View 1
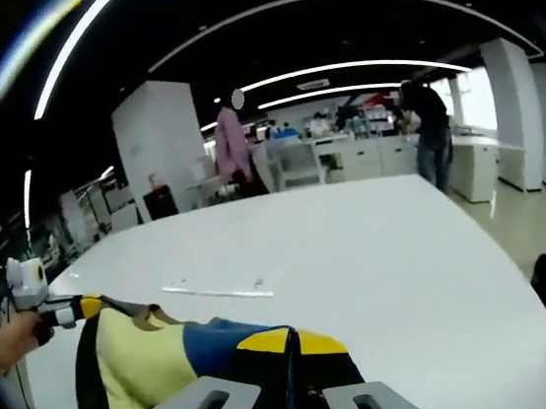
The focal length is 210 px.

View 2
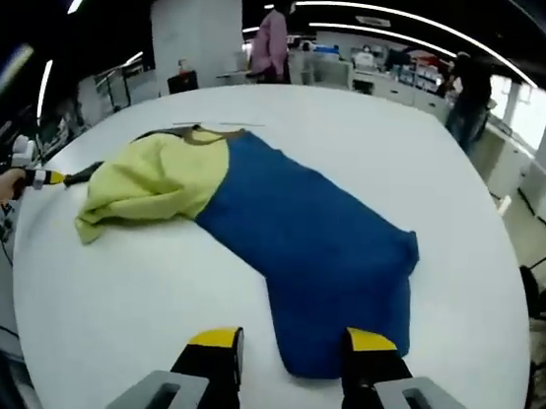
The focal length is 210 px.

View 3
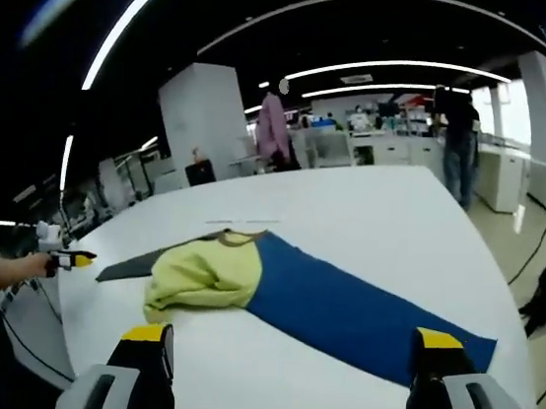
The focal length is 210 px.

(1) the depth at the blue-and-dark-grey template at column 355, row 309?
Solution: 8 in
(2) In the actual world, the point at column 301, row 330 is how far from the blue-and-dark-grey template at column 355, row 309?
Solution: 3 in
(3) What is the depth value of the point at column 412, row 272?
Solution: 9 in
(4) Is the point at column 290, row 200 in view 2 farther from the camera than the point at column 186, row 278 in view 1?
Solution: no
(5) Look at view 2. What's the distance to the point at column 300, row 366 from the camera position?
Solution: 4 in
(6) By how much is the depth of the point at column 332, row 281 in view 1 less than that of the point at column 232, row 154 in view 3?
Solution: 113 in
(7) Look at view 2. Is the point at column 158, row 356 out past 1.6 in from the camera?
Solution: yes
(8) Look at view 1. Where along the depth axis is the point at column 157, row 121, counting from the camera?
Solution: 94 in
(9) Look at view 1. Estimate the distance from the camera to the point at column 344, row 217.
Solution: 20 in
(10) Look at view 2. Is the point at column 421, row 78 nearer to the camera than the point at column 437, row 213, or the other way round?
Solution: the point at column 437, row 213
